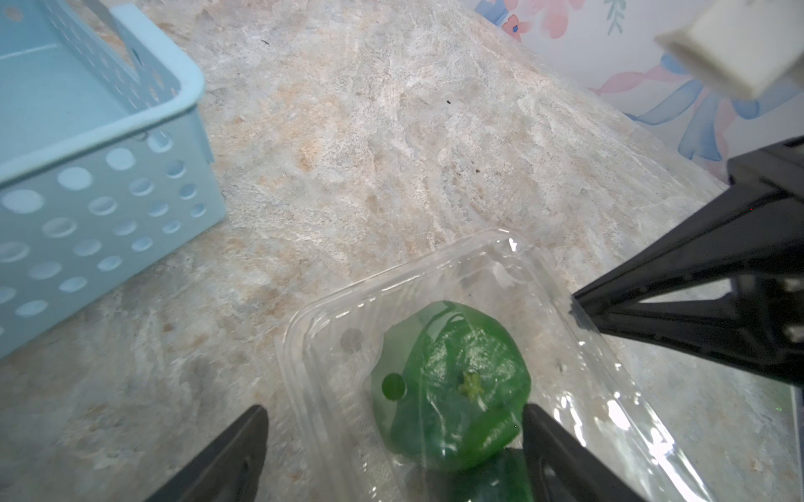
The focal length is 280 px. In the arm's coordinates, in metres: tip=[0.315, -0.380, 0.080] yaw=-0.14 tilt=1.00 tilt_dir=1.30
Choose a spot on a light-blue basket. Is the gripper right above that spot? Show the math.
Light-blue basket: at (110, 192)
Spot straight below the gripper: (370, 419)
Error right in the image ≈ -0.120 m
Error up in the image ≈ 0.075 m
Image right, in the arm's axes = (cos(yaw), sin(yaw)) = (cos(-0.14), sin(-0.14)) = (0.990, -0.140)
Image up, in the arm's axes = (-sin(yaw), cos(yaw)) = (0.140, 0.990)
Move = error right × image right + error up × image up = -0.120 × (0.990, -0.140) + 0.075 × (0.140, 0.990) = (-0.108, 0.091) m
Target = tip + move = (0.315, -0.380) + (-0.108, 0.091) = (0.207, -0.289) m
Distance to move = √((-0.108)² + 0.091²) = 0.141 m
Lined up (within 0.02 m)? 0.141 ≥ 0.02, so no
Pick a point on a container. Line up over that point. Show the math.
Container: at (487, 272)
Spot straight below the gripper: (370, 419)
Error right in the image ≈ 0.088 m
Error up in the image ≈ 0.094 m
Image right, in the arm's axes = (cos(yaw), sin(yaw)) = (cos(-0.14), sin(-0.14)) = (0.990, -0.140)
Image up, in the arm's axes = (-sin(yaw), cos(yaw)) = (0.140, 0.990)
Move = error right × image right + error up × image up = 0.088 × (0.990, -0.140) + 0.094 × (0.140, 0.990) = (0.100, 0.081) m
Target = tip + move = (0.315, -0.380) + (0.100, 0.081) = (0.415, -0.299) m
Distance to move = √(0.100² + 0.081²) = 0.129 m
Lined up before the move (within 0.02 m)? 0.129 ≥ 0.02, so no
